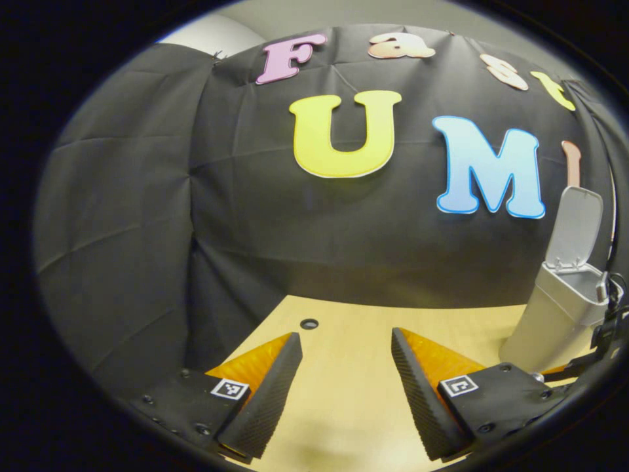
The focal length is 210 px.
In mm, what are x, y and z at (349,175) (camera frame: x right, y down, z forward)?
(95, -196, 564)

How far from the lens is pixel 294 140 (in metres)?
0.600

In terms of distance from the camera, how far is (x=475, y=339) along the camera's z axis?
406mm

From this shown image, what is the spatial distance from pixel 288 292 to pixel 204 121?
0.932 metres

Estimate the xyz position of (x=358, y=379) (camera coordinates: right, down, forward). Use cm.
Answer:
(8.8, 37.8, 36.9)

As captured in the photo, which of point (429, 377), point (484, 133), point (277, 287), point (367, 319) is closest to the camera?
point (429, 377)

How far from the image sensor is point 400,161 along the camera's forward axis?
50.3cm

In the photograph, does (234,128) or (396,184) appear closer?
(396,184)

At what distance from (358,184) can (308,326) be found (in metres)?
0.504

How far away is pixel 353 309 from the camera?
2.179 ft

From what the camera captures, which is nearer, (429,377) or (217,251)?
(429,377)

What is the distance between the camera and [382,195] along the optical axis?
542 mm

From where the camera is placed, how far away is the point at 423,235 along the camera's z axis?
51.3 cm

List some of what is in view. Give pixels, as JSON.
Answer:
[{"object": "black cloth wall", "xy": [140, 196]}]

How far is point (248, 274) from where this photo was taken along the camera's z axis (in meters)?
0.793

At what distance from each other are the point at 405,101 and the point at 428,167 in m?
0.249

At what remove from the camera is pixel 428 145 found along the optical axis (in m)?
0.461

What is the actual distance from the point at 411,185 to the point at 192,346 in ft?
3.803
